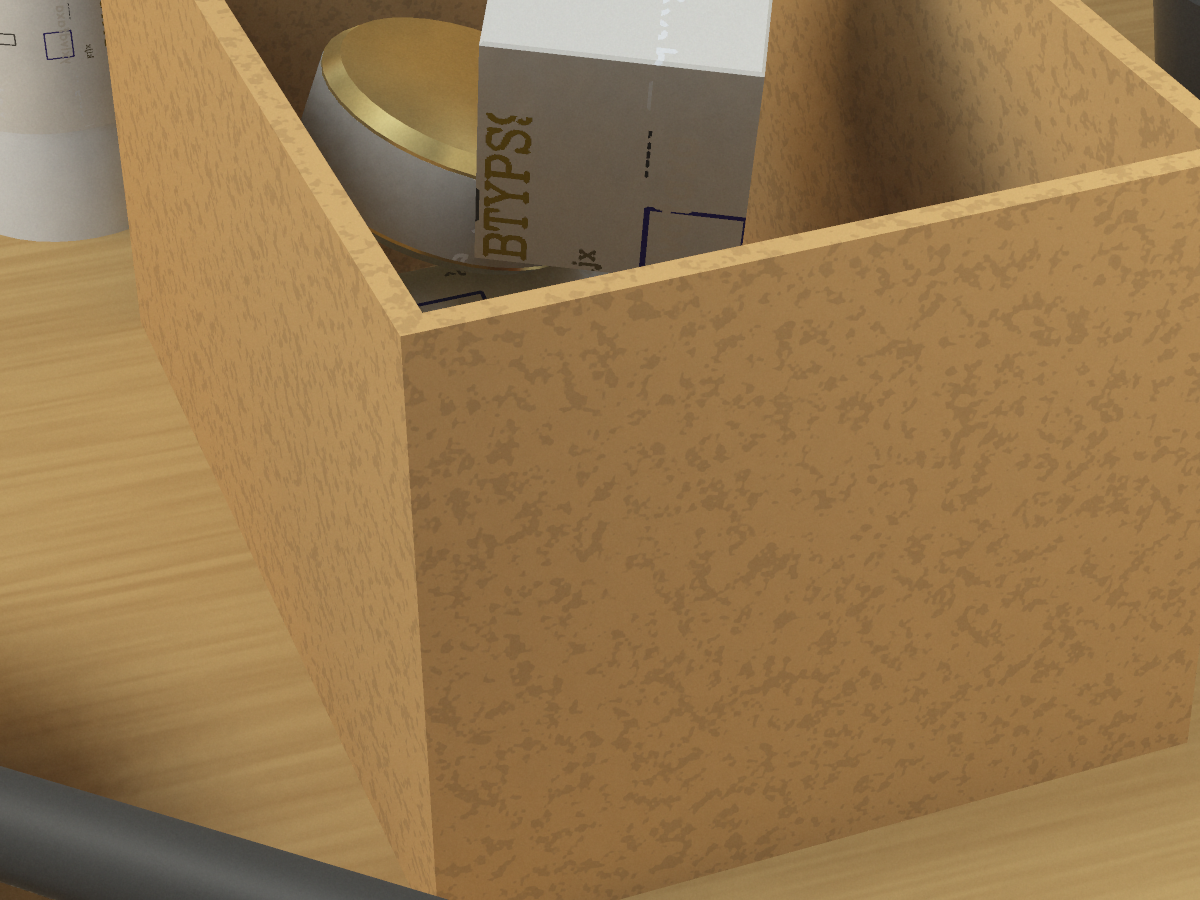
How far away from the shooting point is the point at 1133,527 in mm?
693

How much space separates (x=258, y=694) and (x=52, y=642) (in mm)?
62

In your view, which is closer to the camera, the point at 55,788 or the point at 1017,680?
the point at 55,788

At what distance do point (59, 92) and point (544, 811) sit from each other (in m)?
0.36

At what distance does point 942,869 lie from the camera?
704mm

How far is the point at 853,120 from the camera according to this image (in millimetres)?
840

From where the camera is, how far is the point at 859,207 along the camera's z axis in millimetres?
850

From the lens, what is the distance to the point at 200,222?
2.547 ft

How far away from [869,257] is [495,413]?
8.7 centimetres

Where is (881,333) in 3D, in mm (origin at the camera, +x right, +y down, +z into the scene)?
(61, -25, 633)

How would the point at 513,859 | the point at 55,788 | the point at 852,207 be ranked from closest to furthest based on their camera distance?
the point at 55,788
the point at 513,859
the point at 852,207

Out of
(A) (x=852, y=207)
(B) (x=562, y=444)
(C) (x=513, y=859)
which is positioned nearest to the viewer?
(B) (x=562, y=444)

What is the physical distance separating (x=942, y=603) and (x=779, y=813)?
6.6 cm

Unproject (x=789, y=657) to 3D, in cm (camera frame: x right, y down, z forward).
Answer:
(4.4, 4.8, 67.4)

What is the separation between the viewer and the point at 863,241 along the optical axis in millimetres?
617

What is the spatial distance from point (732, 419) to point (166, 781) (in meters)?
0.20

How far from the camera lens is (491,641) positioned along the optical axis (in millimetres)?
639

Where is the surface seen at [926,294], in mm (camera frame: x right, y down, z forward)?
(71, -34, 631)

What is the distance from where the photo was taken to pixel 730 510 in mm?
644

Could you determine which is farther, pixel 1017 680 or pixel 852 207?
pixel 852 207

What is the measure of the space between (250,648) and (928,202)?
22.2cm

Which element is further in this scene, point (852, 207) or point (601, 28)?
point (852, 207)

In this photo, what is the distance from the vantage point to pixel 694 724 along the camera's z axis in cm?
67.5
